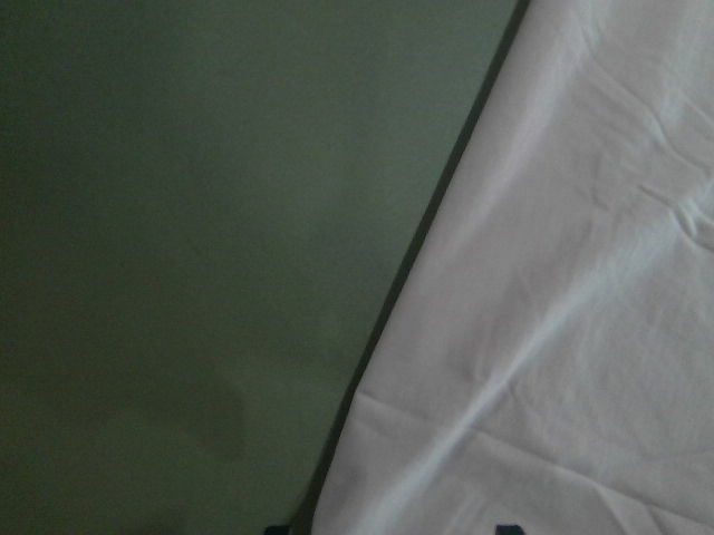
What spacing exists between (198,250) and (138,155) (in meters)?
0.039

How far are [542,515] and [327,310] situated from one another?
0.121 meters

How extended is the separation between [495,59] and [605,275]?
0.098 meters

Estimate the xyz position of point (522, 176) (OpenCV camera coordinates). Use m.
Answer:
(0.067, -0.038, 0.210)

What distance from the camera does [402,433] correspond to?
0.624 feet

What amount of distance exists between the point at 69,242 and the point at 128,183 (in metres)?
0.028

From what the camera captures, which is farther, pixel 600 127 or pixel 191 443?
pixel 600 127

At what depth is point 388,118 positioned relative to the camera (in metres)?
0.199

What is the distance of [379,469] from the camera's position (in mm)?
193

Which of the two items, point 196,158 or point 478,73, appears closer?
point 196,158

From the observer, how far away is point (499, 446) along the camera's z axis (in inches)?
7.86

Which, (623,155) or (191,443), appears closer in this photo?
(191,443)

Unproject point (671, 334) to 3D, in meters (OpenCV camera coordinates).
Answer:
(0.133, 0.027, 0.219)

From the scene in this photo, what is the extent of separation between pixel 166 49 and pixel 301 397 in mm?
134

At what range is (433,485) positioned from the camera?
198mm

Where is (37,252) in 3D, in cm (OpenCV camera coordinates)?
(-10.8, -0.6, 17.5)

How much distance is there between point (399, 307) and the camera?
19.6 cm

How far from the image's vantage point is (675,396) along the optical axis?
21.9 centimetres

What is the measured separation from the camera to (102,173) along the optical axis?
0.179 metres

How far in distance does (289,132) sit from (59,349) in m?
0.110

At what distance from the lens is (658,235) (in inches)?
8.68
